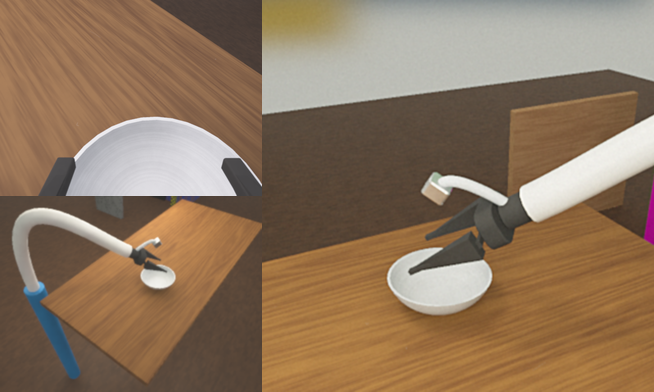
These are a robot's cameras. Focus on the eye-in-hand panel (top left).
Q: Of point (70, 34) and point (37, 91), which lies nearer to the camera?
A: point (37, 91)
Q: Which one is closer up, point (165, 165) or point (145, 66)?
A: point (165, 165)
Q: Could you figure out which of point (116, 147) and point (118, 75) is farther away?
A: point (118, 75)
